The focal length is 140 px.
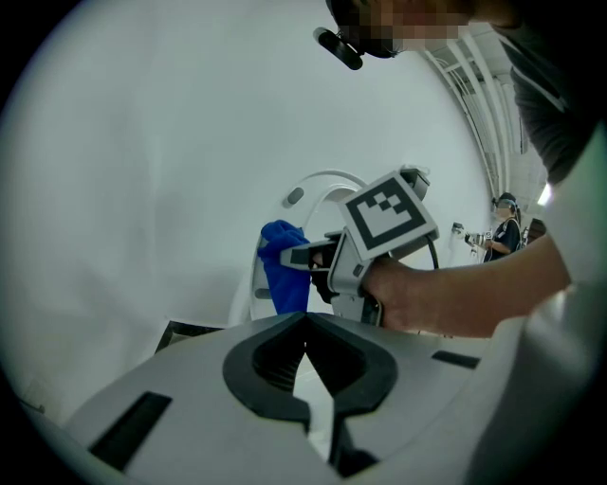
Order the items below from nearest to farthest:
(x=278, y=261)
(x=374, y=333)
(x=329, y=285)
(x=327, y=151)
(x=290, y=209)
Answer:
(x=374, y=333), (x=329, y=285), (x=278, y=261), (x=290, y=209), (x=327, y=151)

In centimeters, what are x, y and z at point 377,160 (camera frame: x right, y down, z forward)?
(37.0, -40.7, 60.6)

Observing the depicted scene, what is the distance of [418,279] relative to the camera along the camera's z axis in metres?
0.106

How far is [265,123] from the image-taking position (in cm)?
41.8

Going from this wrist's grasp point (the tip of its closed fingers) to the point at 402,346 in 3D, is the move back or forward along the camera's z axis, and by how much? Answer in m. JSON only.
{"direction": "back", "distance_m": 0.057}

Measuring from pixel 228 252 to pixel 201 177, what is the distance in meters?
0.289

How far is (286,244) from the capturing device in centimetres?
20.5

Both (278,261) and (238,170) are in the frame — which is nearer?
(278,261)

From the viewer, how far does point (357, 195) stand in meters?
0.126

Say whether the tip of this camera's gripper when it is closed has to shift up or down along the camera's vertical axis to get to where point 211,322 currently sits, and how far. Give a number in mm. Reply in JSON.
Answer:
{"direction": "down", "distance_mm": 331}

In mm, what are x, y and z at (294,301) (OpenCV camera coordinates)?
(-12, 82, 188)

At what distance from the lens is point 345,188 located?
0.305 meters

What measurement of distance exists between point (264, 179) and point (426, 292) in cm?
53.1

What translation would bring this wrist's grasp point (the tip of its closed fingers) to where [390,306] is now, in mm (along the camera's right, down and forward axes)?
(74, 7, 6)

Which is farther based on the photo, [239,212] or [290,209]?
[239,212]

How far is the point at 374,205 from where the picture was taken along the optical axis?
4.50 inches

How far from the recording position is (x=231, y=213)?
479mm

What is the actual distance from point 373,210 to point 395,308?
9.3 cm

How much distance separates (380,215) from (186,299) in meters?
0.745

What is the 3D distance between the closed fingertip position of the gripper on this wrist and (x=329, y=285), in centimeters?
3.4

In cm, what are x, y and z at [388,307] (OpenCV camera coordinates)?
(8.0, 6.2, 11.7)

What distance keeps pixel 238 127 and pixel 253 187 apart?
0.226 m

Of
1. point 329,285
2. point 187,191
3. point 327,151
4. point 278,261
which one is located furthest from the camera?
point 327,151

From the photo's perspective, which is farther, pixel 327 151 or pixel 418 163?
pixel 418 163

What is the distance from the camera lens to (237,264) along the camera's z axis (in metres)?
0.536

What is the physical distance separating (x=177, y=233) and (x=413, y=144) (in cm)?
130.1

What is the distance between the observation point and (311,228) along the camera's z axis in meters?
0.295
